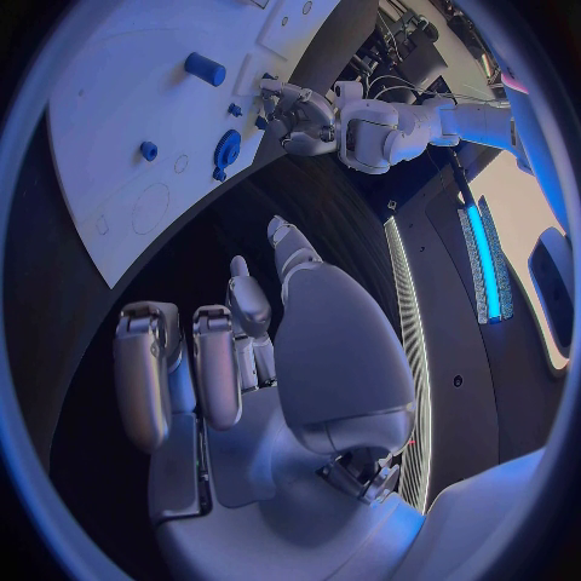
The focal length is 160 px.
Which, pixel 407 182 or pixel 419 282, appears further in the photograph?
pixel 407 182

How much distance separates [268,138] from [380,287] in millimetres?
1502

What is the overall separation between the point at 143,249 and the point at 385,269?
2.07 m

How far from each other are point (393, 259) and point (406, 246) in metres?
0.24

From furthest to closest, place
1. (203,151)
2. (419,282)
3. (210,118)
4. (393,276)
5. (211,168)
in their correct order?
(393,276) > (419,282) > (211,168) > (203,151) > (210,118)

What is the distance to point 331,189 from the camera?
161.3 cm

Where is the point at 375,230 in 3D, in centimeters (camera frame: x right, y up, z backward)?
(128.1, 68.8, -206.7)

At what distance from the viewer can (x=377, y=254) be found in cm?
170.8

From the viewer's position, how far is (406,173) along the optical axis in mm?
2143

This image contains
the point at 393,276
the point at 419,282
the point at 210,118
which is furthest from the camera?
the point at 393,276

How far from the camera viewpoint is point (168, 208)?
0.19 metres

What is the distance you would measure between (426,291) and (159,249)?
76.72 inches

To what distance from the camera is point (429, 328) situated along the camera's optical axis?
1.09 m

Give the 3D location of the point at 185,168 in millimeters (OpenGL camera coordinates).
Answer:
(-141, 137, -179)

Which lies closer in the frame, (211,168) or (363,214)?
(211,168)

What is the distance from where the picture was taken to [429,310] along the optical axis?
1.17m

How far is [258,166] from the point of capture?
45.2cm

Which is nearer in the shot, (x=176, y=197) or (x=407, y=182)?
(x=176, y=197)

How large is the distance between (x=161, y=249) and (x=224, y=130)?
0.20 m

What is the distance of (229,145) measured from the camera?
0.22 metres

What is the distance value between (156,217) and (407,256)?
2368 millimetres

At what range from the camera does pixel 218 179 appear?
0.849 feet

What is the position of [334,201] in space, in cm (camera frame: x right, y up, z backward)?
(49.7, 73.2, -153.5)
